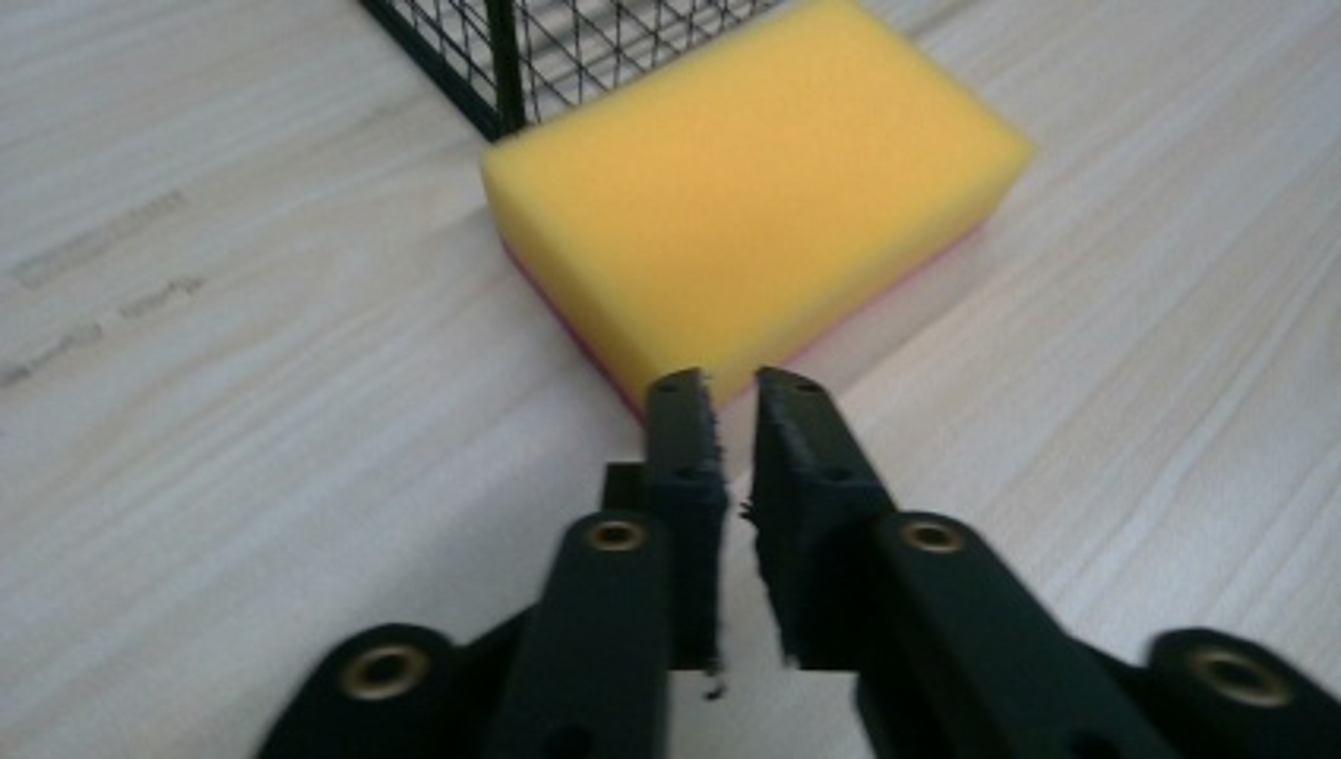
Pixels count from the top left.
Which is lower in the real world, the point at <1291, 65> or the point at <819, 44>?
The point at <1291, 65>
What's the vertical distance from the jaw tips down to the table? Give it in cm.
3.9cm
